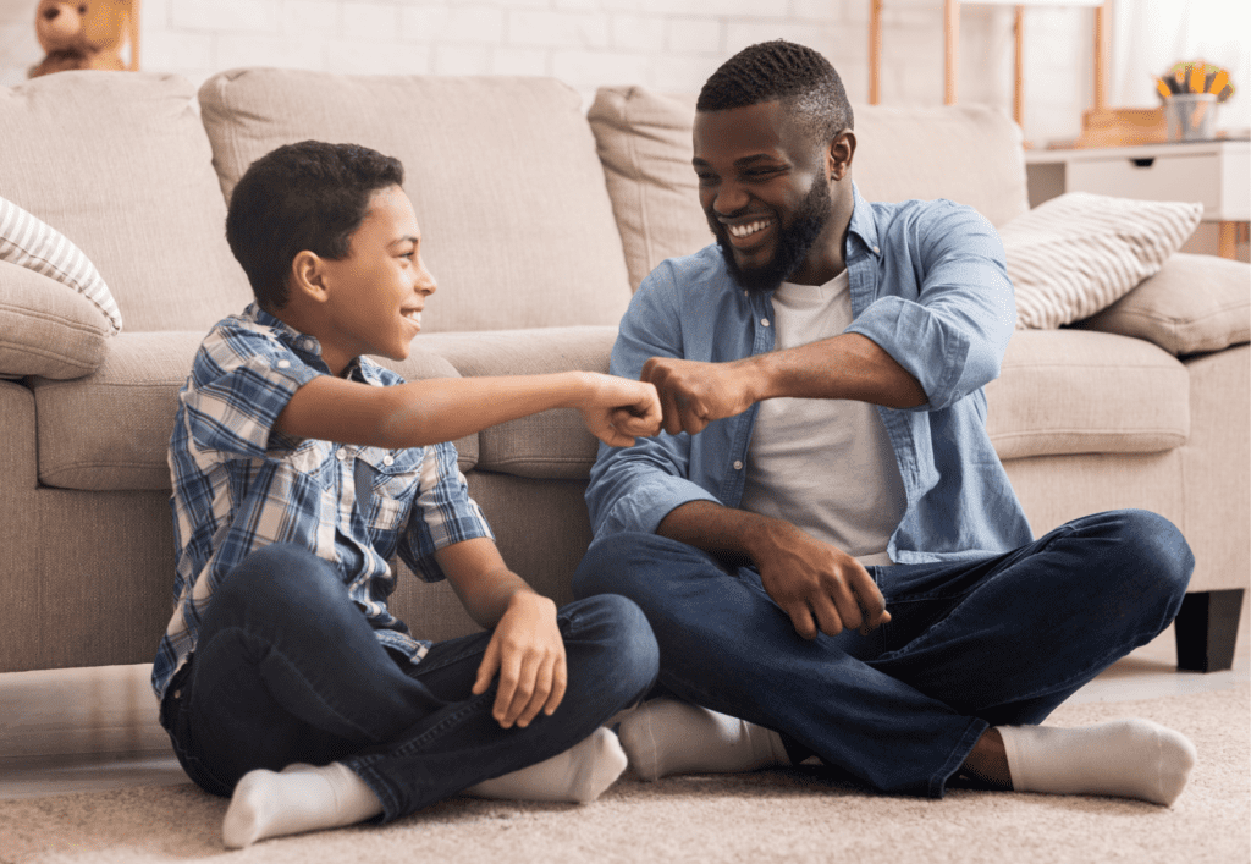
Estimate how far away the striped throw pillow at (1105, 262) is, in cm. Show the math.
Edge pixels: (1008, 274), (1203, 208)
Physical size ≈ 28.2 cm
Size in the image = √((1203 - 1008)² + (274 - 208)²) = 206 px
Focal length ≈ 3270 px
Depth = focal length × physical size / size in the image = 3270 × 28.2 / 206 = 447.6 cm
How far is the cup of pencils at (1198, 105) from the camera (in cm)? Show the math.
Edge pixels: (1199, 58), (1199, 140)
Physical size ≈ 13.9 cm
Size in the image = 140 - 58 = 82 px
Depth = focal length × physical size / size in the image = 3270 × 13.9 / 82 = 554.3 cm
